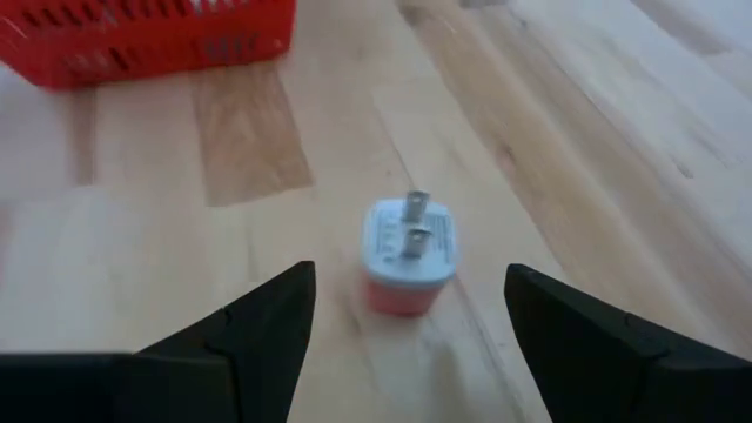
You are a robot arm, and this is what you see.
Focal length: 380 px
Does the red tray at <142, 42> appear on the left or right relative to the tool tip? left
The distance from the gripper fingertips to the pink plug at <407, 255> is what in cm? Round it. 1
up or down in the picture so the gripper points at the red tray at <142, 42> up
I need the approach-axis distance from the fingertips to the red tray at <142, 42>. Answer in cm. Round it. 10
